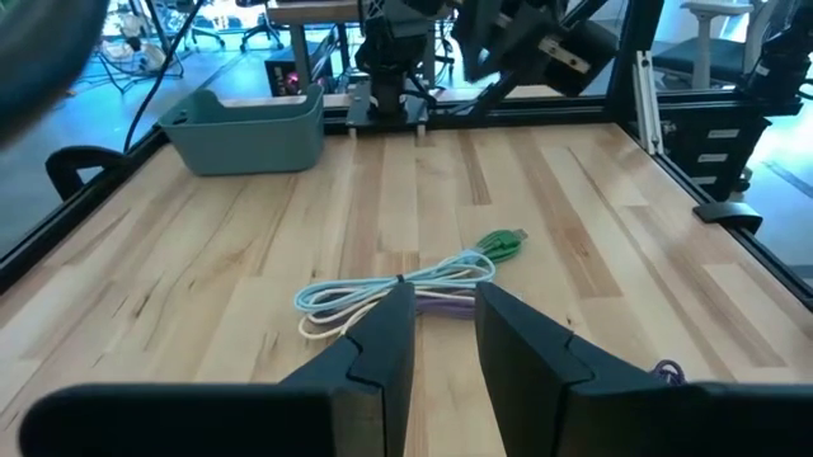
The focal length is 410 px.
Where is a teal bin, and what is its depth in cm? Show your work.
Pixel: (238, 140)
Edges: (168, 134), (322, 127)
Apparent span = √((322 - 168)² + (134 - 127)²) = 154 px
Real span ≈ 19.9 cm
Distance = focal length · real span / apparent span = 410 · 19.9 / 154 = 53.0 cm
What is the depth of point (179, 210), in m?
0.515
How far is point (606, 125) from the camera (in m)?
0.659
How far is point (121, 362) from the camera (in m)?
0.334
